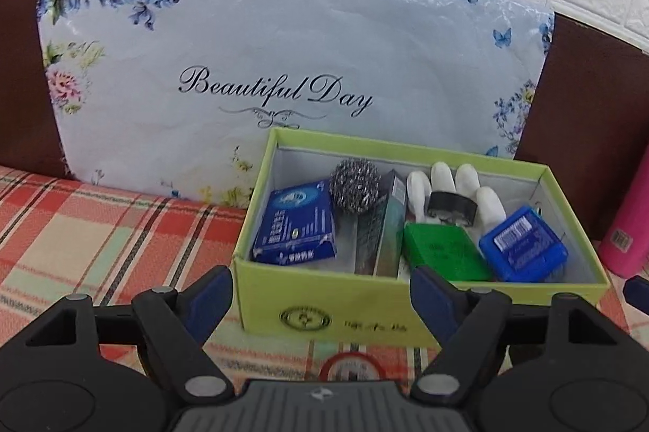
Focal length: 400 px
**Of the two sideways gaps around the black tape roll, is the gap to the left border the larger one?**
yes

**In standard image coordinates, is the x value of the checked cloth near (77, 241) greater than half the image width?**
no

